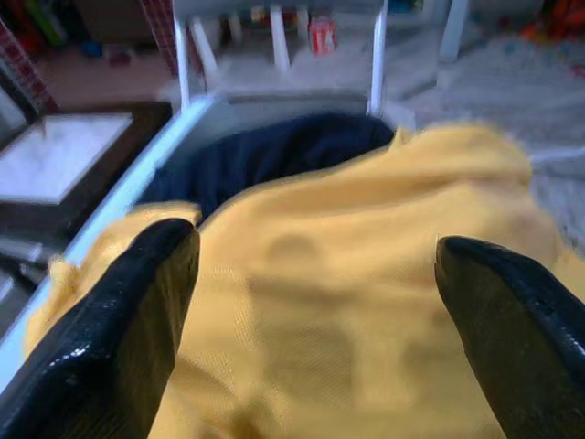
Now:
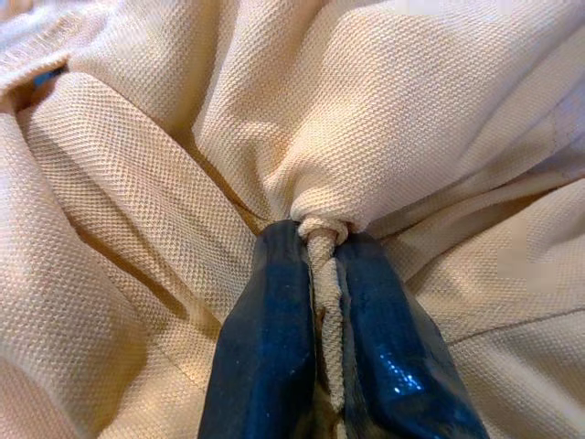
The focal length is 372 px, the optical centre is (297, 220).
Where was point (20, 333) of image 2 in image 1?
out of view
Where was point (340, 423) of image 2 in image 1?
out of view
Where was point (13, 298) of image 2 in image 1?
out of view
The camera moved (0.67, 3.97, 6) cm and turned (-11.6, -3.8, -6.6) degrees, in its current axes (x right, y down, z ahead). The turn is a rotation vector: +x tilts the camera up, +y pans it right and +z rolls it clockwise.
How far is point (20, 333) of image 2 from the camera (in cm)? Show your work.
In image 1: out of view, so can't triangulate
Depth ≈ 6.5 cm
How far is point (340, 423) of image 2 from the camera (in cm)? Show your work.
In image 1: out of view, so can't triangulate
Depth ≈ 6.7 cm
